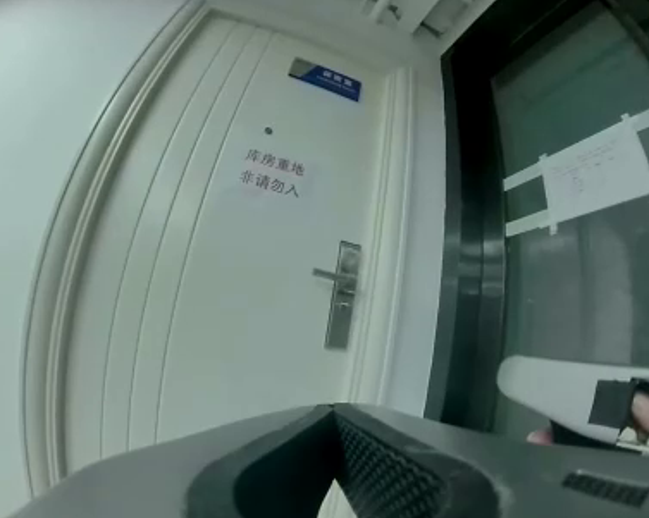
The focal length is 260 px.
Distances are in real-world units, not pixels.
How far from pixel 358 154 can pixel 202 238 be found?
614mm

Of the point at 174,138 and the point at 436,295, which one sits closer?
the point at 174,138

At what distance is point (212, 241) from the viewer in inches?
28.37

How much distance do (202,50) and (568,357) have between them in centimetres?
157.4

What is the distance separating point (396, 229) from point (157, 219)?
0.746 m

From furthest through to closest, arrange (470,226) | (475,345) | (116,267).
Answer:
(470,226) > (475,345) > (116,267)

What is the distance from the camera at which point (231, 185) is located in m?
0.765

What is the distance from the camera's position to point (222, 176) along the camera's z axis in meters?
0.761

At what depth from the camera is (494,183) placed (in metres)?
0.889

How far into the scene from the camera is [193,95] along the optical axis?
776 mm

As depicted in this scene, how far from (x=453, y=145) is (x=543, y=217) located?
48.6 centimetres

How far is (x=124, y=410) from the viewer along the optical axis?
555 millimetres

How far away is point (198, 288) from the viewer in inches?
27.01

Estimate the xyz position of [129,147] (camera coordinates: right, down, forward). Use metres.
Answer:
(-0.611, -0.361, 0.686)

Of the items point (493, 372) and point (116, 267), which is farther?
point (493, 372)

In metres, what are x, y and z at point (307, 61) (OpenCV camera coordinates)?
(-0.074, -0.812, 0.931)

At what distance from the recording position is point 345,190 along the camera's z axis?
87.8 cm

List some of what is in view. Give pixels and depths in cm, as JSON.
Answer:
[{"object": "lock plate", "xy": [339, 296], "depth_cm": 79.4}]
